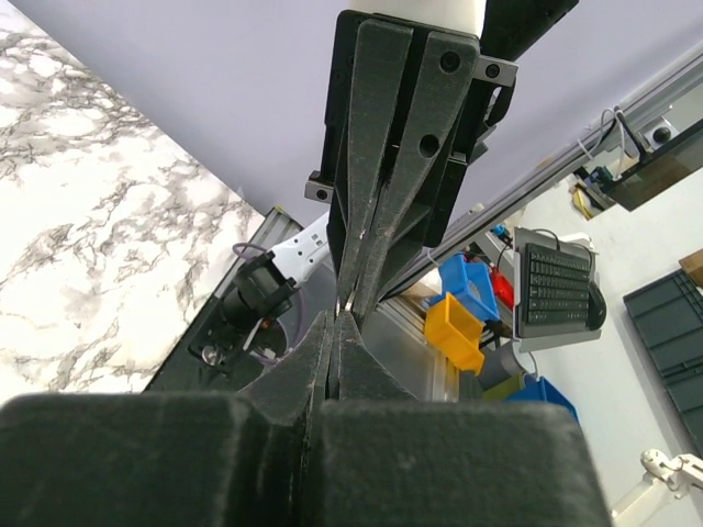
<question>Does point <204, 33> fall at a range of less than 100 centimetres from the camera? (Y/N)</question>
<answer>Y</answer>
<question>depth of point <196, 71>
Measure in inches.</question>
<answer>about 30.3 inches</answer>
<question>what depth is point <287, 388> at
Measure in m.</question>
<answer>about 0.082 metres</answer>
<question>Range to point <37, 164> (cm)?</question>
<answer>about 59.5 centimetres</answer>
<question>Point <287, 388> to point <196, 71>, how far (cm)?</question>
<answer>about 83.0 centimetres</answer>
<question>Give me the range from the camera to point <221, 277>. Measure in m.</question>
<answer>about 0.714 metres</answer>
